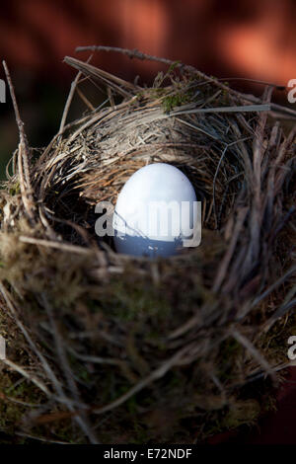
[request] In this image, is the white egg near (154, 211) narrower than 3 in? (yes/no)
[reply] yes
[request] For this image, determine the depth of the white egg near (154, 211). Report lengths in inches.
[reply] about 11 in
